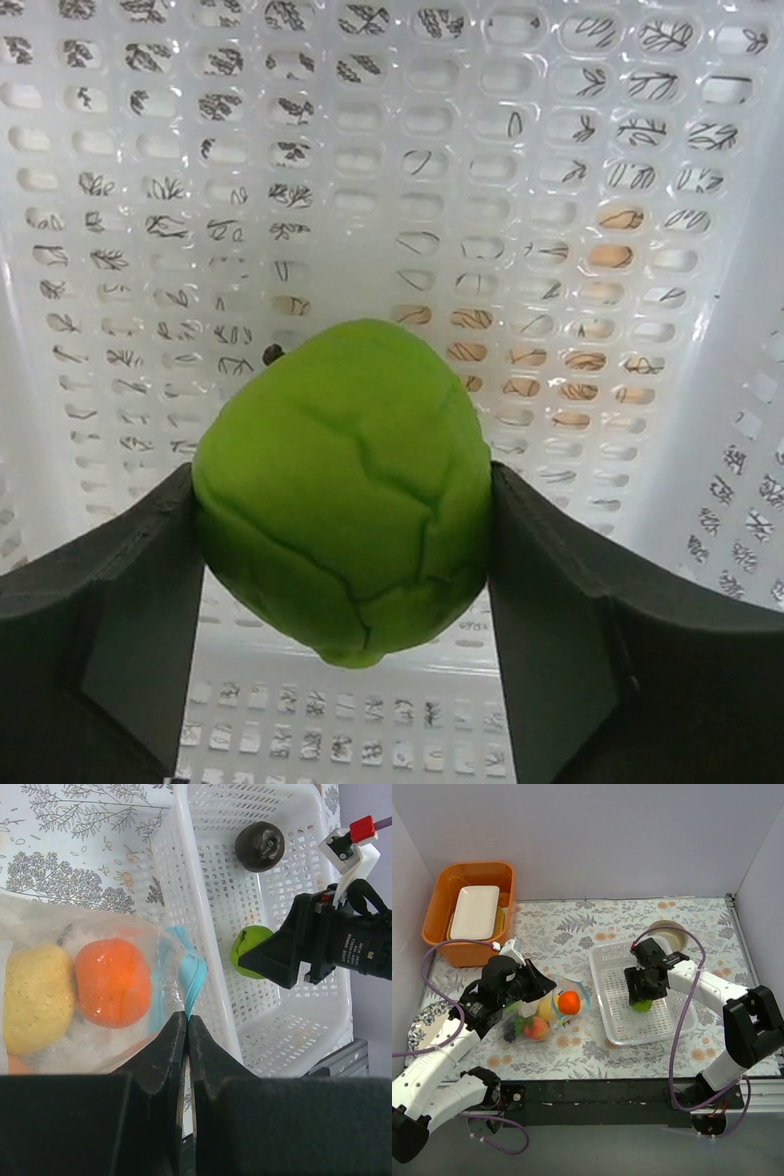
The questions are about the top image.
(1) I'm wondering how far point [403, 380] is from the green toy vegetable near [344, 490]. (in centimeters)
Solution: About 2.4 cm
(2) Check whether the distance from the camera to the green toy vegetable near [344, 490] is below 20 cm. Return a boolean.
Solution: True
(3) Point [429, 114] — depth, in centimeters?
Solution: About 14.5 cm
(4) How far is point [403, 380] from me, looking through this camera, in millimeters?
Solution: About 125 mm
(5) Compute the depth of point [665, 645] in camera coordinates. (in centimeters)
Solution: About 6.2 cm
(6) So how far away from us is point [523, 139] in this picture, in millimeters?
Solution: About 147 mm
